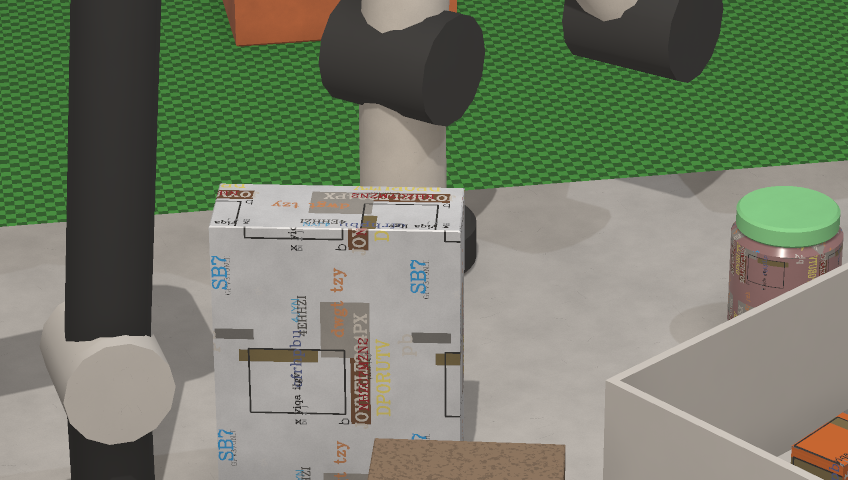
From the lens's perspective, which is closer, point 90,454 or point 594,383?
point 90,454

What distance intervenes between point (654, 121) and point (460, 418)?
2.51 metres

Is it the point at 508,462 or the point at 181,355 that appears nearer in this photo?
the point at 508,462

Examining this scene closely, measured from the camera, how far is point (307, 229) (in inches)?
74.58

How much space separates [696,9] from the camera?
223.0 centimetres

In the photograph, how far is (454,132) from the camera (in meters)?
4.40

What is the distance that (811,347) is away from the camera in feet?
6.57

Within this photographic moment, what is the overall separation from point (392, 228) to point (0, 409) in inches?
13.82

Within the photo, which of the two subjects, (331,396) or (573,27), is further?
(573,27)

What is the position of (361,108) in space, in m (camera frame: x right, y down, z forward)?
(-0.045, -0.095, 2.217)

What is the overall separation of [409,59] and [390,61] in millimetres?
16

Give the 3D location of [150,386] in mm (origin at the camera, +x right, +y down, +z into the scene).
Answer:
(-162, 87, 1821)

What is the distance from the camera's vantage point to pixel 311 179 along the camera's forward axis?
426.4cm

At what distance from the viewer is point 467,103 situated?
2215 millimetres

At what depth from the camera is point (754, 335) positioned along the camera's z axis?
1.95m

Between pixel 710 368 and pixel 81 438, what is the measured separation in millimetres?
398

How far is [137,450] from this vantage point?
6.082 feet

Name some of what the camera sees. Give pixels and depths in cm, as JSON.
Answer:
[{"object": "box", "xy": [334, 325], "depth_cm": 192.4}]
